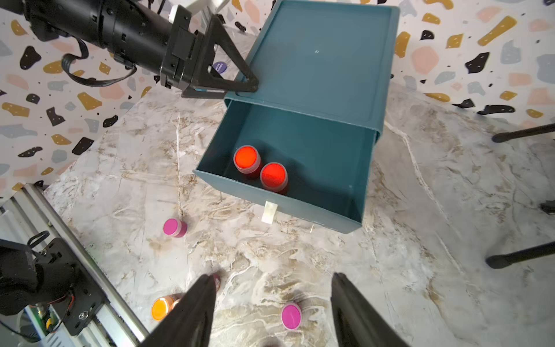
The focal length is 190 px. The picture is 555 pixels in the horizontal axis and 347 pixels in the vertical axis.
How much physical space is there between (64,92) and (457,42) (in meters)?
0.92

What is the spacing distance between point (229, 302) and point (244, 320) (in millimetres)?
38

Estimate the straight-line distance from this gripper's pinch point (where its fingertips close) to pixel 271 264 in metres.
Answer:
0.29

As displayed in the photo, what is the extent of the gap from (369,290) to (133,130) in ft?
2.19

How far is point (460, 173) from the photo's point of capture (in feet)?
1.29

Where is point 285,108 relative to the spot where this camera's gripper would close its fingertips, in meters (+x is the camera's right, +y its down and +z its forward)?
(0.013, -0.119, 0.129)

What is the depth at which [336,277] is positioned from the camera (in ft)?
0.30

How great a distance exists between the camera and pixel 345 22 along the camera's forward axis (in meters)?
0.28

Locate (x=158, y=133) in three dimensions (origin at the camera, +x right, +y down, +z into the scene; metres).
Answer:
(-0.315, -0.099, 0.531)

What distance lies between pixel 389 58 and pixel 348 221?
7.63 inches

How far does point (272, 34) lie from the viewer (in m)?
0.28

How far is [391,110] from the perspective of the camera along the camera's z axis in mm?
471

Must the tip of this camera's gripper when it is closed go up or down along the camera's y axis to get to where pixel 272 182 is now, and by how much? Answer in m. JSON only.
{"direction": "up", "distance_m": 0.039}

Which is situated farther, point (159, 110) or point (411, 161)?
point (159, 110)

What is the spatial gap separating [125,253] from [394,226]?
0.55m

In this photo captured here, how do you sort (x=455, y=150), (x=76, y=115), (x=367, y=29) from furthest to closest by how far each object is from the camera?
(x=76, y=115) → (x=455, y=150) → (x=367, y=29)

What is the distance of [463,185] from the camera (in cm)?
38.2

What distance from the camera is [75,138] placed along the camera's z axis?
0.56 meters

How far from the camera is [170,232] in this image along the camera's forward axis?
0.38m

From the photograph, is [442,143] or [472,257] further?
[442,143]

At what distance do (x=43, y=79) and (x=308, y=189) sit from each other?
673 millimetres

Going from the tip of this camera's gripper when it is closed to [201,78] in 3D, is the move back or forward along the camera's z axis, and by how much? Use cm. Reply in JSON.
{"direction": "forward", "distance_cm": 9.7}

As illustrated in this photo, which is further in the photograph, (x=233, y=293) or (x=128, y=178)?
(x=128, y=178)

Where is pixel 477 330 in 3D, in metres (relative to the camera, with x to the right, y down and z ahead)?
(0.312, 0.225, 0.296)

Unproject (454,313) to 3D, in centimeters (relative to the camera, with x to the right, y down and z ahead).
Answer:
(28.7, 20.8, 30.7)

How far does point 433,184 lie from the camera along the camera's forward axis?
390 mm

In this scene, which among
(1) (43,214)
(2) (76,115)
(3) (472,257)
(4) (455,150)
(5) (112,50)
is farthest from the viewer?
(2) (76,115)
